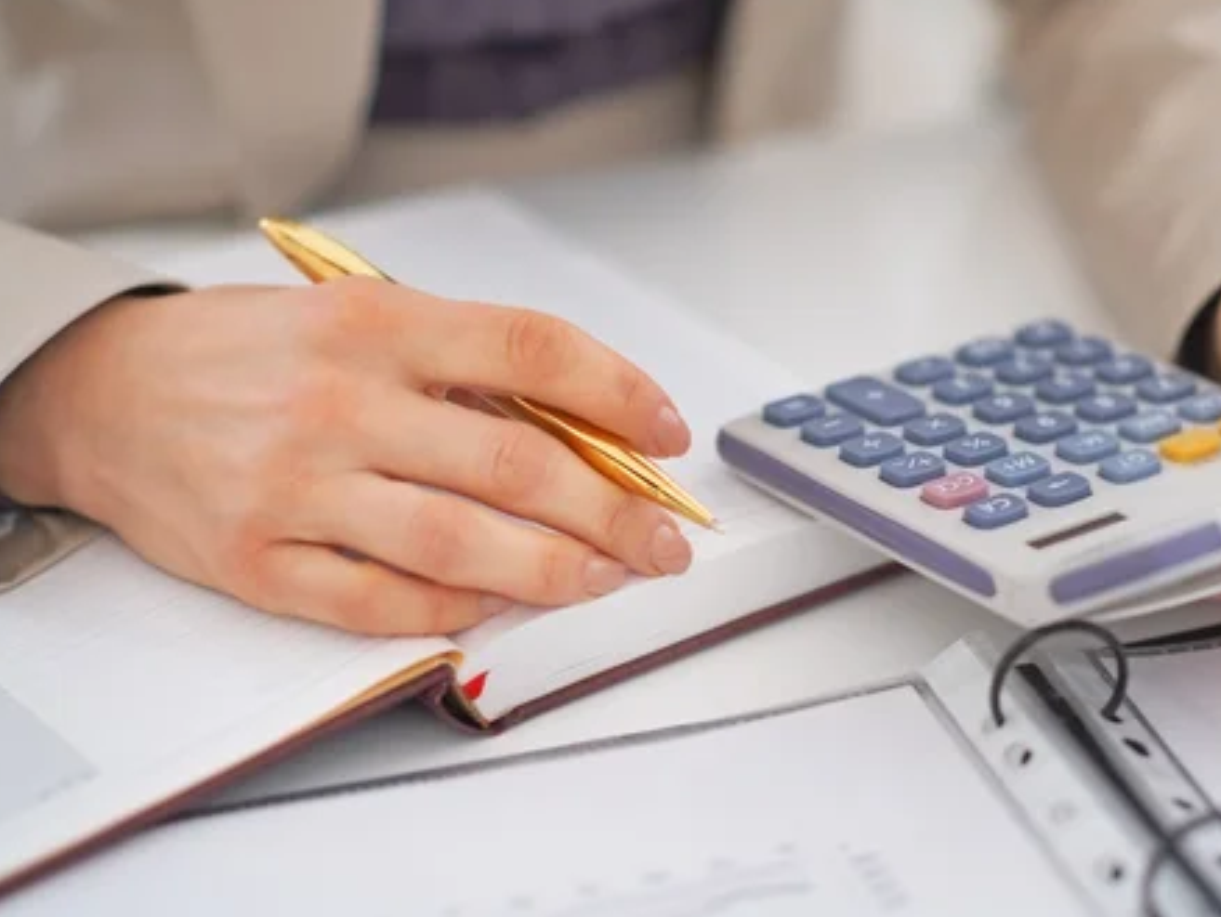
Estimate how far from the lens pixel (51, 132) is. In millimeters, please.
902 mm
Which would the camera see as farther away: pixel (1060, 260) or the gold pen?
pixel (1060, 260)
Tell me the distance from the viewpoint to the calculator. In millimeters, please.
664 mm
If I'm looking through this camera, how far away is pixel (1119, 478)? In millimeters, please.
662 mm
